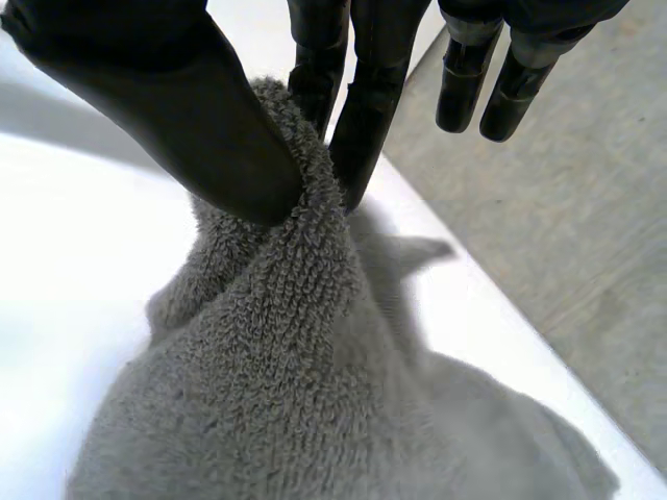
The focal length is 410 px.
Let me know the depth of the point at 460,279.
0.620 m.
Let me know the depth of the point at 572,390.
0.559 m.
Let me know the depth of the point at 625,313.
0.567 m.
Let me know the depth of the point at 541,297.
0.652 m.
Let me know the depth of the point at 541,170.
0.677 m.
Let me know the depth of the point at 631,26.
0.607 m.
